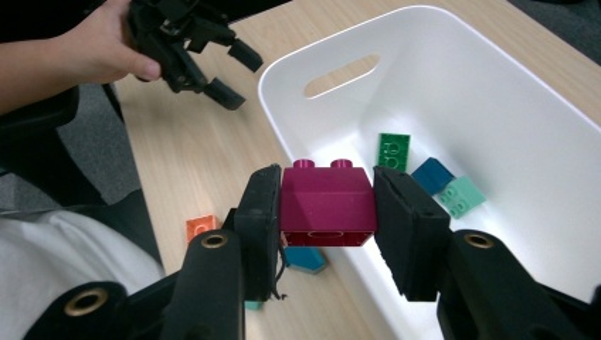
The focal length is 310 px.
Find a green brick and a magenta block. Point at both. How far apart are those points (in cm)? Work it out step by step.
Green brick: at (393, 150), depth ≈ 33.4 cm
Magenta block: at (326, 196), depth ≈ 10.2 cm
Gap across the image ≈ 9.7 cm
Depth gap = 33.4 - 10.2 = 23.2 cm
Straight-line distance = sqrt(gap across the image^2 + depth gap^2) = sqrt(9.7^2 + 23.2^2) = 25.1 cm
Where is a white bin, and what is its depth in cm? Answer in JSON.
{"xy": [447, 92], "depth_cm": 29.9}
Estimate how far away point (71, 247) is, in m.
0.35
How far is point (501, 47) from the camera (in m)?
0.44
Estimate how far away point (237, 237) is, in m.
0.07
